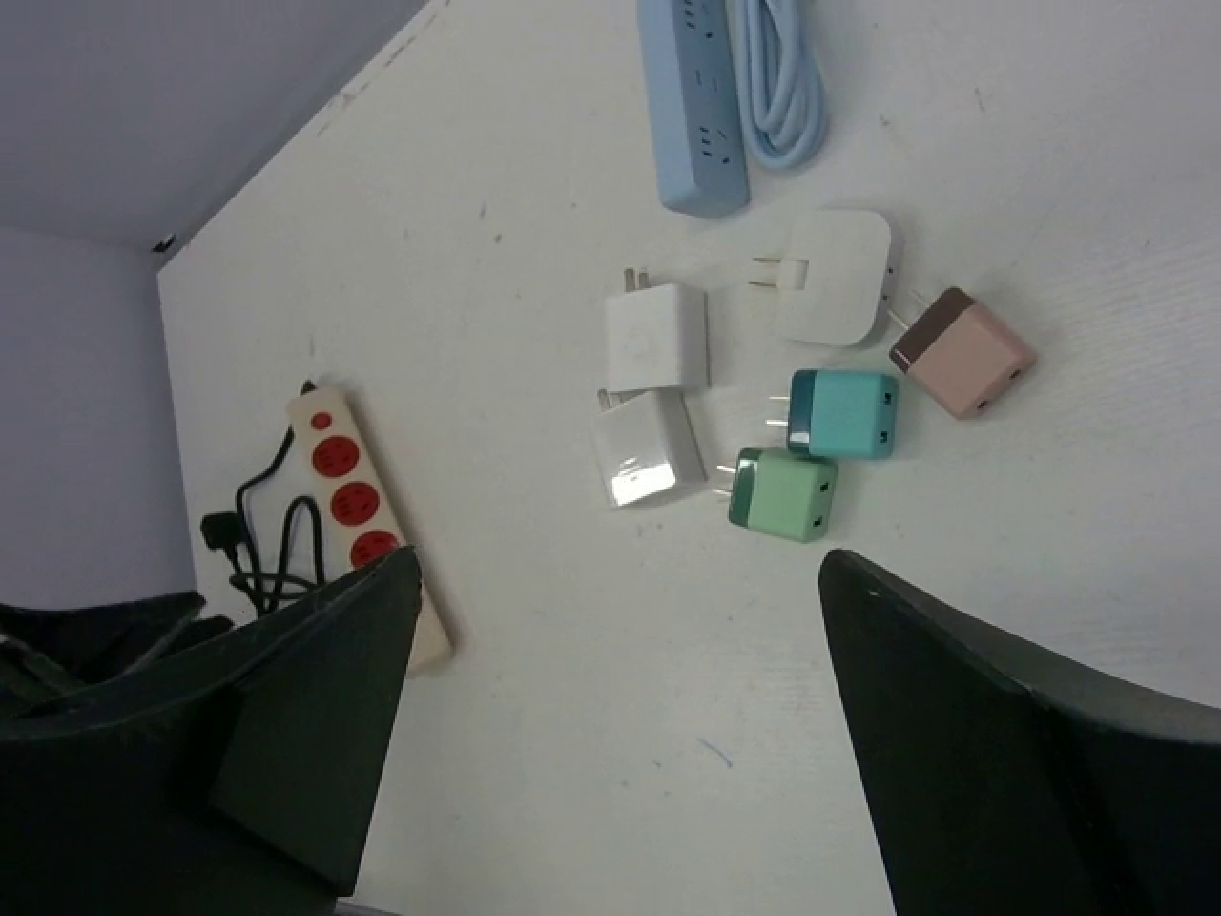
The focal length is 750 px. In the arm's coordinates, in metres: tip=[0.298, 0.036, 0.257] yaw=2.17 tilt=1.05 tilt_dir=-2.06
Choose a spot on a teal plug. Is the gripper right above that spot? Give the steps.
Teal plug: at (842, 411)
Going straight down, the gripper lands at: (965, 510)
Offset right in the image: about -0.047 m
Offset up in the image: about 0.045 m
Image right, in the arm's axes = (cos(yaw), sin(yaw)) = (cos(2.17), sin(2.17)) = (-0.564, 0.826)
Image up, in the arm's axes = (-sin(yaw), cos(yaw)) = (-0.826, -0.564)
Move = offset right * image right + offset up * image up = -0.047 * (-0.564, 0.826) + 0.045 * (-0.826, -0.564) = (-0.011, -0.064) m
Goal = tip + move = (0.298, 0.036) + (-0.011, -0.064) = (0.287, -0.028) m
Length of the move = sqrt((-0.011)^2 + (-0.064)^2) = 0.065 m
Lined up (within 0.02 m)? 0.065 >= 0.02, so no
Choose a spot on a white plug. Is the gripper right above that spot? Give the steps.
White plug: at (832, 277)
Going straight down, the gripper lands at: (965, 510)
Offset right in the image: about -0.055 m
Offset up in the image: about 0.110 m
Image right, in the arm's axes = (cos(yaw), sin(yaw)) = (cos(2.17), sin(2.17)) = (-0.564, 0.826)
Image up, in the arm's axes = (-sin(yaw), cos(yaw)) = (-0.826, -0.564)
Move = offset right * image right + offset up * image up = -0.055 * (-0.564, 0.826) + 0.110 * (-0.826, -0.564) = (-0.060, -0.107) m
Goal = tip + move = (0.298, 0.036) + (-0.060, -0.107) = (0.238, -0.071) m
Length of the move = sqrt((-0.060)^2 + (-0.107)^2) = 0.123 m
Lined up (within 0.02 m)? 0.123 >= 0.02, so no
